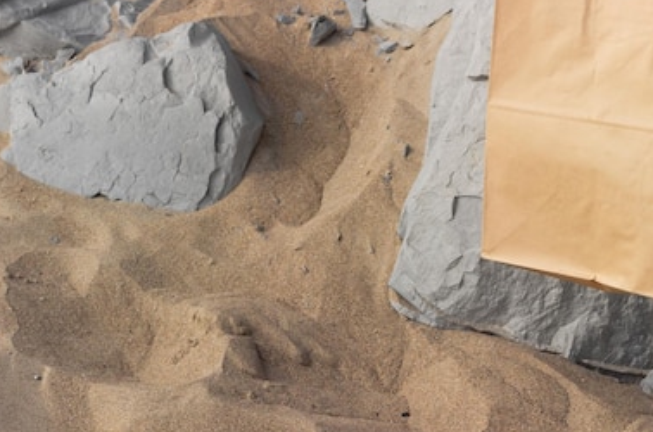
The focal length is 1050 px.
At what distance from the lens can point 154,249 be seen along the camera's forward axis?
9.56 ft

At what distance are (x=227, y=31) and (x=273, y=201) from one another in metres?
0.73

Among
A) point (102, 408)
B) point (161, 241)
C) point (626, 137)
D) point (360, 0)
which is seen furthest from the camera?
point (360, 0)

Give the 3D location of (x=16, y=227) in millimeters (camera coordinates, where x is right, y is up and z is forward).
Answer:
(-864, -30, 2968)

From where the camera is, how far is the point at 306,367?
8.33 ft

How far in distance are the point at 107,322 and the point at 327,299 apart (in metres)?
0.56

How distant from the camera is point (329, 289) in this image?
109 inches

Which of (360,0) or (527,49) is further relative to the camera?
(360,0)

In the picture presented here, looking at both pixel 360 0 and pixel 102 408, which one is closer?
pixel 102 408

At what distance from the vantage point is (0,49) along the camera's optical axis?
3.76 meters

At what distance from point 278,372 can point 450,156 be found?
69 centimetres

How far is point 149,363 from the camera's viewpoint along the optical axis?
2.54 meters

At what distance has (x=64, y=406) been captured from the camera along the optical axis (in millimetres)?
2316

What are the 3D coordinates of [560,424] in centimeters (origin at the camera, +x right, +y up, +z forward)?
(53, -47, 236)

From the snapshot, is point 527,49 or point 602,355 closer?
point 527,49

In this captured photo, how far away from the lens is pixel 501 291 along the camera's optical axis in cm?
259

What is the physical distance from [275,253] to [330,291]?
22 centimetres

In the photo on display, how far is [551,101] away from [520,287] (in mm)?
770

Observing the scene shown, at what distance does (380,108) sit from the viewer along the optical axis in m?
3.23

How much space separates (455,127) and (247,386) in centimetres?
84

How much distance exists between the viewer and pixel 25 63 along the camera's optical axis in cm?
370

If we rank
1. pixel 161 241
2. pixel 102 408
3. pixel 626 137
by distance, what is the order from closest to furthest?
pixel 626 137, pixel 102 408, pixel 161 241

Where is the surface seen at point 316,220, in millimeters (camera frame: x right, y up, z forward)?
(-26, -12, 2975)
